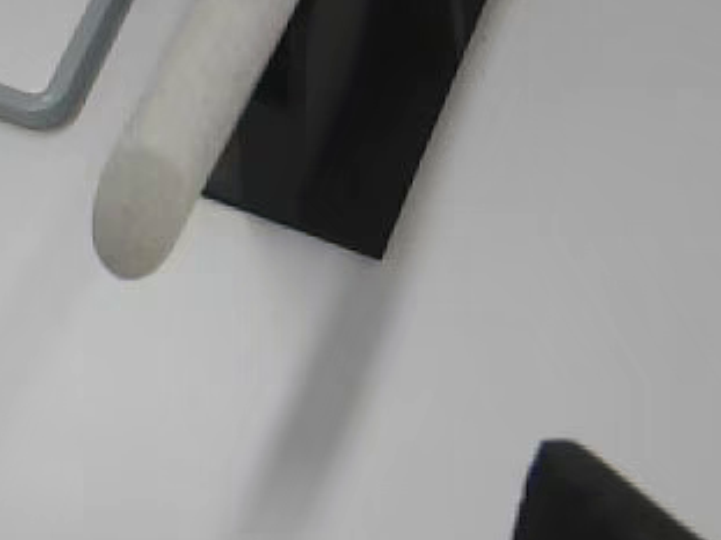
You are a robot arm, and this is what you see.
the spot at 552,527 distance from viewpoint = 11 centimetres.
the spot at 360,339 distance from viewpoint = 36 centimetres.
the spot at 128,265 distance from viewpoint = 22 centimetres.
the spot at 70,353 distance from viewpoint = 35 centimetres.
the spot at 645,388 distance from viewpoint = 36 centimetres.
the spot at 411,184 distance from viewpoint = 38 centimetres.
